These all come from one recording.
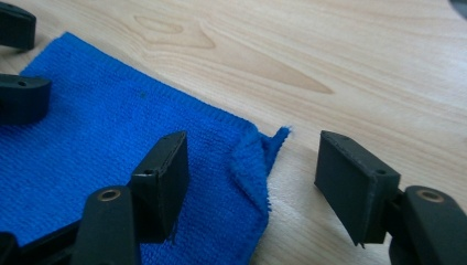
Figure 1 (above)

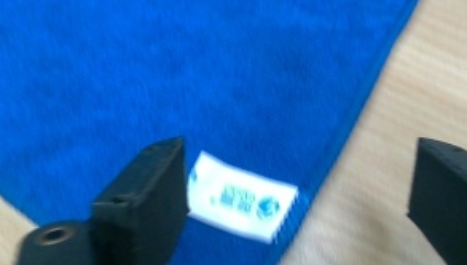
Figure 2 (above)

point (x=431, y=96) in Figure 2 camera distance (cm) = 13.9
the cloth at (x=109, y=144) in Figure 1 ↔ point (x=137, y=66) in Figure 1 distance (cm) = 5.9
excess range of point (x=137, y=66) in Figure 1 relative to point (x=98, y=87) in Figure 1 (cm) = 2.5
